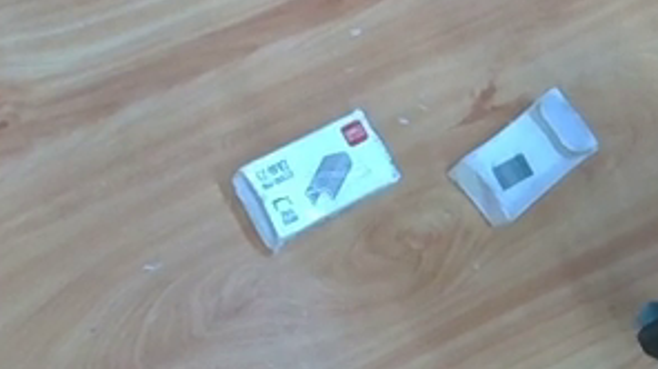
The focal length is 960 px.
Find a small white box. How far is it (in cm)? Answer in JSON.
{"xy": [301, 183], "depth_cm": 35.0}
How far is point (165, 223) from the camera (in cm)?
35.5
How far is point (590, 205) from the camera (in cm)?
39.7
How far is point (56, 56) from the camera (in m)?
0.355
